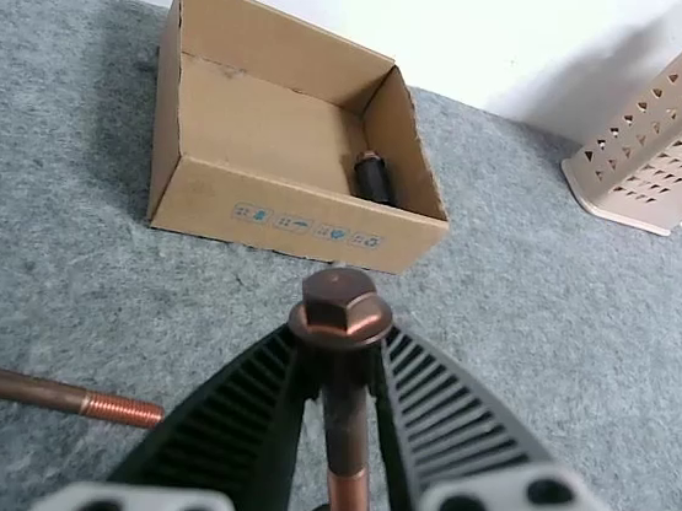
What's the camera's distance to the spot at pixel (202, 176)?

24.5cm

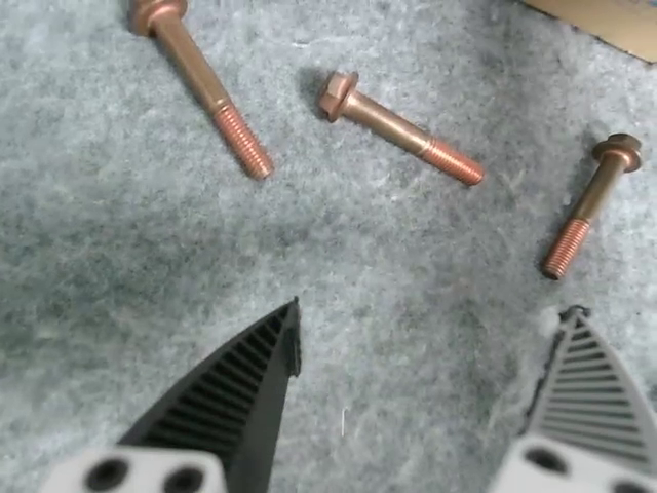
What's the camera's distance to the spot at pixel (487, 145)?

20.1cm

